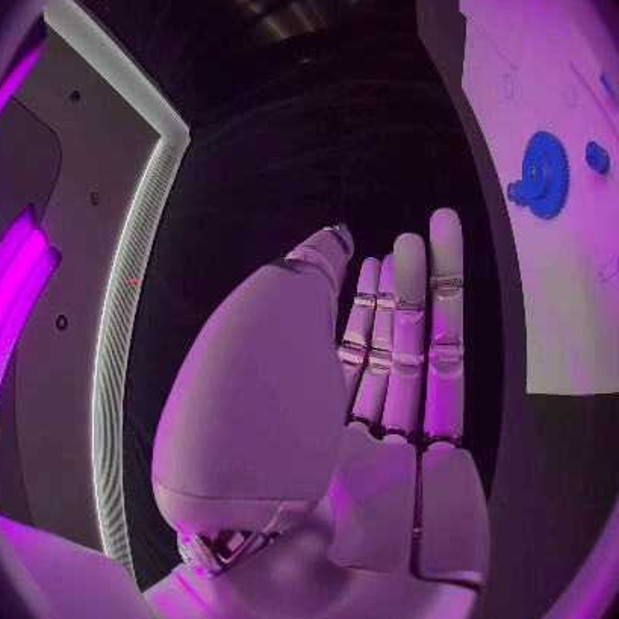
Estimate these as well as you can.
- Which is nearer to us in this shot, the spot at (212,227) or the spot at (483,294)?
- The spot at (483,294).
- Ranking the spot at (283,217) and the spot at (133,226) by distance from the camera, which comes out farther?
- The spot at (133,226).
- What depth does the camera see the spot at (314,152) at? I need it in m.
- 0.840 m.
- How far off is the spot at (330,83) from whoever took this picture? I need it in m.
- 0.895 m.
